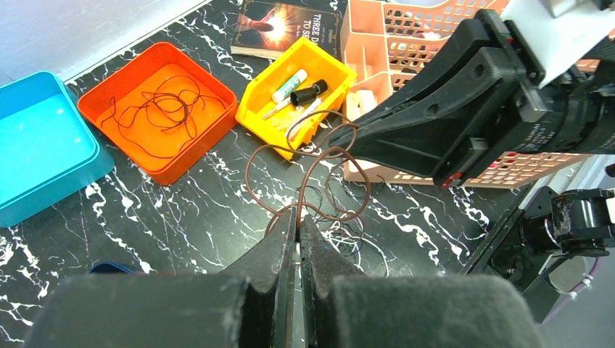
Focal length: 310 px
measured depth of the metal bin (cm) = not in frame
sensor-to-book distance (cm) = 63.7
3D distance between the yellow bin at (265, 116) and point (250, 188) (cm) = 13.5
